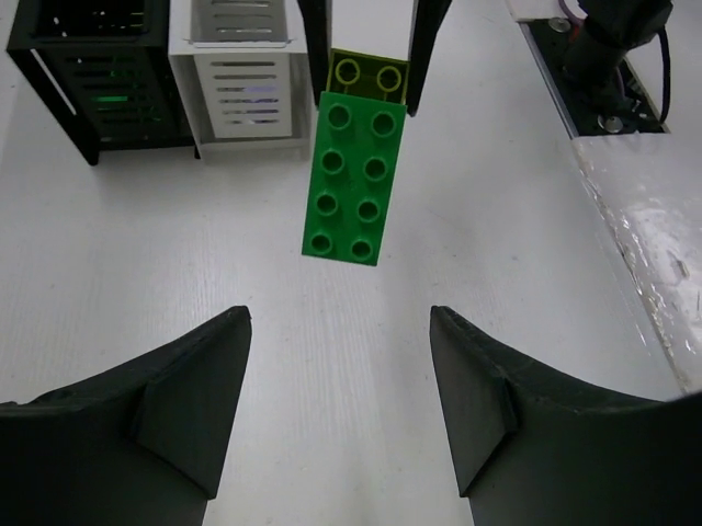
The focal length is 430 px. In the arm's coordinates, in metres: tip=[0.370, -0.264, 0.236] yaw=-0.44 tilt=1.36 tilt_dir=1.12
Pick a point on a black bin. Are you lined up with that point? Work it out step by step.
Black bin: pixel (91, 55)
Where the gripper would land, going straight down: (329, 413)
Error right in the image ≈ -0.186 m
Error up in the image ≈ 0.236 m
Image right, in the arm's axes = (cos(yaw), sin(yaw)) = (cos(-0.44), sin(-0.44)) = (0.905, -0.426)
Image up, in the arm's axes = (-sin(yaw), cos(yaw)) = (0.426, 0.905)
Move = error right × image right + error up × image up = -0.186 × (0.905, -0.426) + 0.236 × (0.426, 0.905) = (-0.068, 0.293) m
Target = tip + move = (0.370, -0.264) + (-0.068, 0.293) = (0.302, 0.029) m
Distance to move = √((-0.068)² + 0.293²) = 0.301 m
Lined up (within 0.02 m)? 0.301 ≥ 0.02, so no
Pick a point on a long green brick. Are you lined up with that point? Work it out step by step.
Long green brick: pixel (359, 130)
Where the gripper would land, going straight down: (329, 413)
Error right in the image ≈ 0.006 m
Error up in the image ≈ 0.062 m
Image right, in the arm's axes = (cos(yaw), sin(yaw)) = (cos(-0.44), sin(-0.44)) = (0.905, -0.426)
Image up, in the arm's axes = (-sin(yaw), cos(yaw)) = (0.426, 0.905)
Move = error right × image right + error up × image up = 0.006 × (0.905, -0.426) + 0.062 × (0.426, 0.905) = (0.032, 0.054) m
Target = tip + move = (0.370, -0.264) + (0.032, 0.054) = (0.402, -0.210) m
Distance to move = √(0.032² + 0.054²) = 0.063 m
Lined up (within 0.02 m)? 0.063 ≥ 0.02, so no
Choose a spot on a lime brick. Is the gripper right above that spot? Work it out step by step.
Lime brick: pixel (357, 73)
Where the gripper would land, going straight down: (329, 413)
Error right in the image ≈ 0.005 m
Error up in the image ≈ 0.088 m
Image right, in the arm's axes = (cos(yaw), sin(yaw)) = (cos(-0.44), sin(-0.44)) = (0.905, -0.426)
Image up, in the arm's axes = (-sin(yaw), cos(yaw)) = (0.426, 0.905)
Move = error right × image right + error up × image up = 0.005 × (0.905, -0.426) + 0.088 × (0.426, 0.905) = (0.042, 0.078) m
Target = tip + move = (0.370, -0.264) + (0.042, 0.078) = (0.412, -0.186) m
Distance to move = √(0.042² + 0.078²) = 0.089 m
Lined up (within 0.02 m)? 0.089 ≥ 0.02, so no
